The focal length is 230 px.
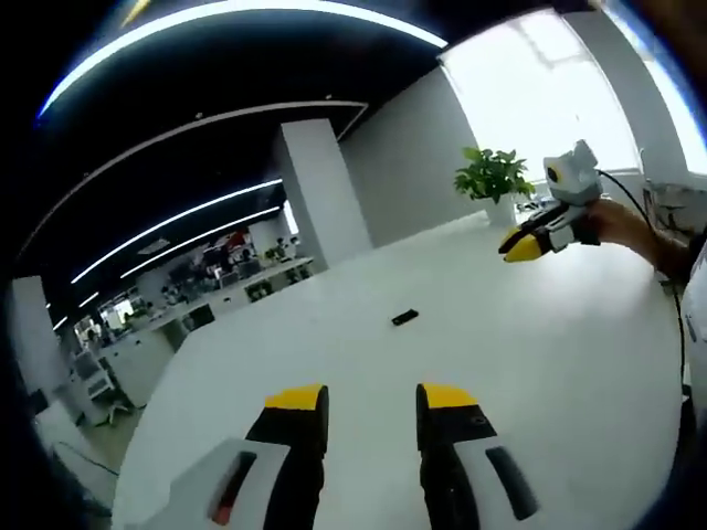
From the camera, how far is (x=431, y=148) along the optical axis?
2.502 meters

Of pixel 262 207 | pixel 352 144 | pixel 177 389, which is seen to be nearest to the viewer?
pixel 177 389

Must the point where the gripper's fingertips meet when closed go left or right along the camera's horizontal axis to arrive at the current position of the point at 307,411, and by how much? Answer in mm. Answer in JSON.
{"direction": "left", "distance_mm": 20}

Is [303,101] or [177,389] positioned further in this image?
[303,101]

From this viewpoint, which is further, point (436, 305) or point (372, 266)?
point (372, 266)

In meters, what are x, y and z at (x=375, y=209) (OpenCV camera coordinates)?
(0.171, -1.155, 3.764)

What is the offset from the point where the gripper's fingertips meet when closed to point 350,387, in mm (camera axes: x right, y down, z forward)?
(-13, 72, 121)

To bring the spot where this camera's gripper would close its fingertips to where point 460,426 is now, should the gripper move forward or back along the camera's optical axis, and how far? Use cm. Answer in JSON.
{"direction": "back", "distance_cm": 5.7}

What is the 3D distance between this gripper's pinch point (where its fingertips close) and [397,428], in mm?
93

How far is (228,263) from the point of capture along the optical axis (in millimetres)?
4404

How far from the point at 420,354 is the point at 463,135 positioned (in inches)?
107.10

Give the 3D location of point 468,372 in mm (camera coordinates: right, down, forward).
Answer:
(103, 93, 204)

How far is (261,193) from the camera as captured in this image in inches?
180.26

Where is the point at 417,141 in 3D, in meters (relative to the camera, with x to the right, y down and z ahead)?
(0.676, -1.774, 2.611)

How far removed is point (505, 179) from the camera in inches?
30.87

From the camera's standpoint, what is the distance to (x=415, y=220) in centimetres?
320.4

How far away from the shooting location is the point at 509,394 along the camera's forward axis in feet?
0.508

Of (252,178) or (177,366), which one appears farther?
(252,178)

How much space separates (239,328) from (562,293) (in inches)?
30.18

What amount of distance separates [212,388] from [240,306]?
199.8cm

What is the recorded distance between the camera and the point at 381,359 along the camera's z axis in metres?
0.282

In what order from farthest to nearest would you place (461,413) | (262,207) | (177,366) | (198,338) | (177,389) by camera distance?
(262,207)
(198,338)
(177,366)
(177,389)
(461,413)

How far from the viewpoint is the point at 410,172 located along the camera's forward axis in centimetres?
292.6

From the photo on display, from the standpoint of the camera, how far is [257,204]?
461.1 cm

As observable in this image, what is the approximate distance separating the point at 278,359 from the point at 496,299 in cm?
36.3

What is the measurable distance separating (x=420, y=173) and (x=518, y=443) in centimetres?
314.8

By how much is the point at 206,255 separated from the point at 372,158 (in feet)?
12.638
